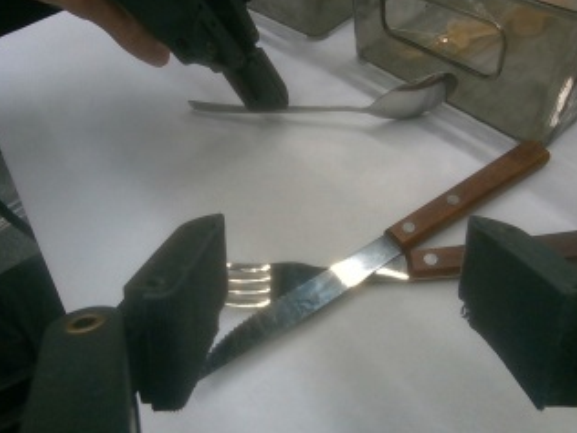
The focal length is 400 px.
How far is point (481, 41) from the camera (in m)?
0.200
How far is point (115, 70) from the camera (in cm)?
34.0
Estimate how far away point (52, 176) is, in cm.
27.1
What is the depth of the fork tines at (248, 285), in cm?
20.5
